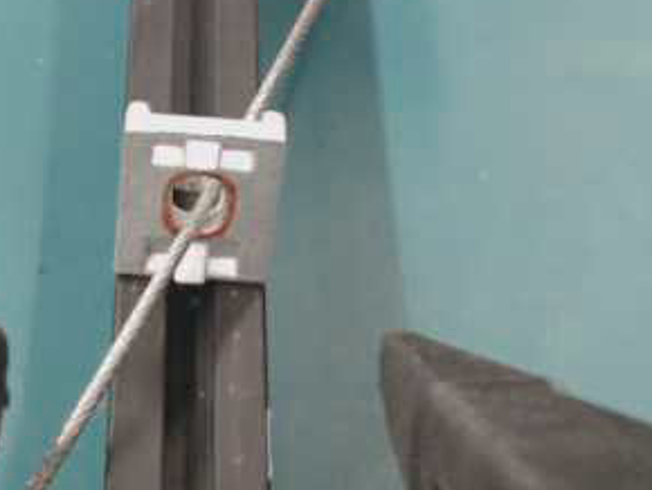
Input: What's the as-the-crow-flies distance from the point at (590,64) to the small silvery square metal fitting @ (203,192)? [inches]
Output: Approximately 5.2 inches.
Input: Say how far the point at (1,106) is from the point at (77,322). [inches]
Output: Approximately 2.0 inches.
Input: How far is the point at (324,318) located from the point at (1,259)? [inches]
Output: Approximately 2.1 inches.
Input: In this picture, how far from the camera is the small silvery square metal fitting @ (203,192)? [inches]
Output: Approximately 7.0 inches.
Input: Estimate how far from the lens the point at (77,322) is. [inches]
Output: Approximately 9.0 inches.
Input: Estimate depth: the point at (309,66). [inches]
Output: Approximately 10.9 inches.
